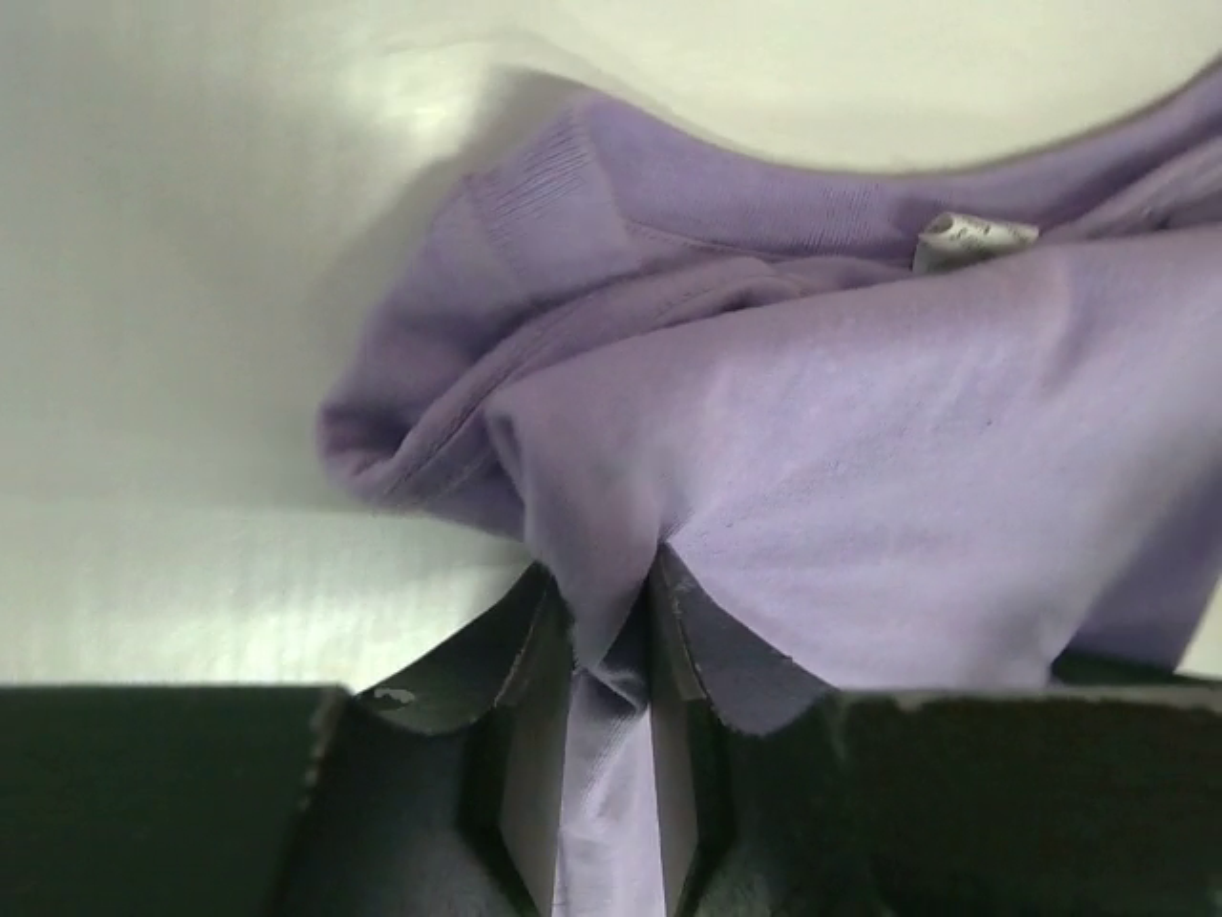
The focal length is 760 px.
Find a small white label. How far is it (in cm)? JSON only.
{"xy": [976, 237], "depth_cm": 14.8}
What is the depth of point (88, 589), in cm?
12.0
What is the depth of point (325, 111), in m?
0.100
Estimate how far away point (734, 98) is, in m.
0.124
